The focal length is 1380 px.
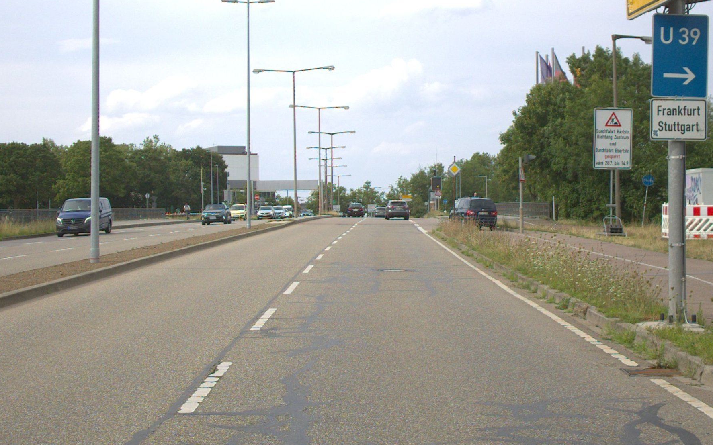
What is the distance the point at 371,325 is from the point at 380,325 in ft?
0.36

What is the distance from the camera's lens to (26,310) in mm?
17568

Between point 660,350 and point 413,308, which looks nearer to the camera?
point 660,350

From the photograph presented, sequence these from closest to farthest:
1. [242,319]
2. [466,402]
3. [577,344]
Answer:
[466,402] → [577,344] → [242,319]

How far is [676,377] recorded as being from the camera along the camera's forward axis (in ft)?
38.2

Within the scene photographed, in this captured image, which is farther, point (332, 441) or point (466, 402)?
point (466, 402)

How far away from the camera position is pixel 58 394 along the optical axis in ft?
33.6

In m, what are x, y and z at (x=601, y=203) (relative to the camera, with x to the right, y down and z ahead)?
(13.82, -1.10, 77.59)

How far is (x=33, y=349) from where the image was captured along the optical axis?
13272 mm

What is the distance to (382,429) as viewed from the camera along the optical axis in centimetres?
887

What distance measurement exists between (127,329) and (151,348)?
1875 millimetres

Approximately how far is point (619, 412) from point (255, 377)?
3.08m

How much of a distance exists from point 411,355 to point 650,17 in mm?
4860

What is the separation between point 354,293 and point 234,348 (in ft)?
25.3

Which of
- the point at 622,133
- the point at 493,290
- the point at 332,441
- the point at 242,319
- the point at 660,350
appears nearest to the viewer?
the point at 332,441

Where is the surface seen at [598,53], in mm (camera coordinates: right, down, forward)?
(13864, -9628, 78802)

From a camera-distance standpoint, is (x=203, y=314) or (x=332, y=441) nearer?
(x=332, y=441)

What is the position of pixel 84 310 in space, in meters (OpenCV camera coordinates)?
(-3.48, 1.12, 17.60)

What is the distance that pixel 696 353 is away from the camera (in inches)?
479

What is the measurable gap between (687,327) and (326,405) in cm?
486

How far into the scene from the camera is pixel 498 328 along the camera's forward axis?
15626 millimetres

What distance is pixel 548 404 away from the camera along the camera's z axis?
10106mm

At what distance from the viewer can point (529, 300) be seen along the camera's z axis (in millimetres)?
20025
